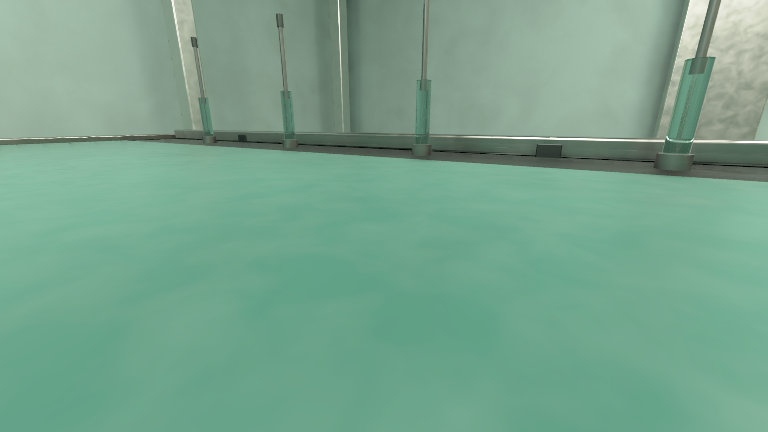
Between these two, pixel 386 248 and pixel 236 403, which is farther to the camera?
pixel 386 248

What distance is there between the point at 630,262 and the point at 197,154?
0.831 meters

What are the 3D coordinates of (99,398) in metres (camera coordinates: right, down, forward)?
(-0.077, 0.049, 0.084)

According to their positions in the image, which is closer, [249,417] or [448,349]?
[249,417]

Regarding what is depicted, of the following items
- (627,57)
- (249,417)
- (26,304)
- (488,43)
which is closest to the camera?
(249,417)

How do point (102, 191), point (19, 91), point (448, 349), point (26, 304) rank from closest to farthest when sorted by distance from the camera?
1. point (448, 349)
2. point (26, 304)
3. point (102, 191)
4. point (19, 91)

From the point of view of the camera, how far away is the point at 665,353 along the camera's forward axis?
10.0cm

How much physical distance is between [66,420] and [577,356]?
0.468ft

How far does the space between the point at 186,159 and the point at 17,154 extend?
49.0 centimetres

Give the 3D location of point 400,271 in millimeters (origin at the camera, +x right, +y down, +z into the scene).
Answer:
(8, 28, 156)

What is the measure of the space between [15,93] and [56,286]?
73.32 inches

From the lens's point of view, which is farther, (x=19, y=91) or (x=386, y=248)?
(x=19, y=91)

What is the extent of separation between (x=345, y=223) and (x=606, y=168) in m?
0.506

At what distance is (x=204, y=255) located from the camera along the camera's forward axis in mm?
176

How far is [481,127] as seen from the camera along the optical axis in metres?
2.440

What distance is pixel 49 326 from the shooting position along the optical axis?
114mm

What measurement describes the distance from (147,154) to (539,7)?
2.402 metres

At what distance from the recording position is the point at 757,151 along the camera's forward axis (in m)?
0.523

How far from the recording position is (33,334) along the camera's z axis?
4.33 inches

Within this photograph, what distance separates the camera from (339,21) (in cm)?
236.0

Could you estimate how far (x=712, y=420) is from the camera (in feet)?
0.255

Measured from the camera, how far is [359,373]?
0.093m

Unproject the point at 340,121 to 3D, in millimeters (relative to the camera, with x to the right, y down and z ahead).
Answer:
(-359, -780, 2576)
